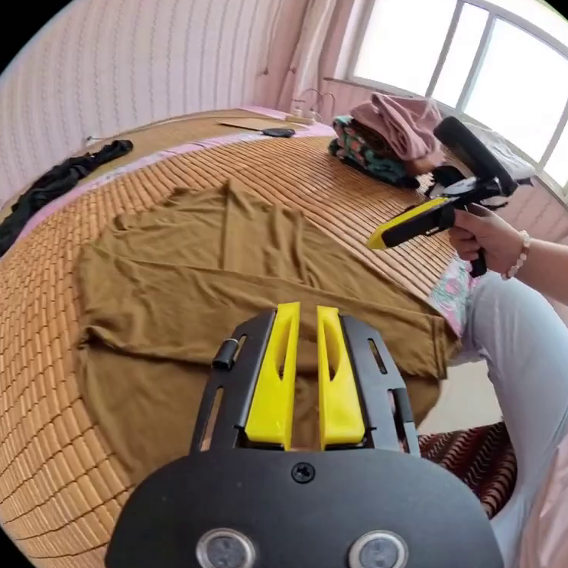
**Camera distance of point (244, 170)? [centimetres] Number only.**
68.8

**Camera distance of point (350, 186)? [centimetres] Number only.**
69.5

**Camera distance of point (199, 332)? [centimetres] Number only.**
30.6

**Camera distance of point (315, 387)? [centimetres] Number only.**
26.6

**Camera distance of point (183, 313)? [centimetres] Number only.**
32.5

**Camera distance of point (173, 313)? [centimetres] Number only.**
32.2

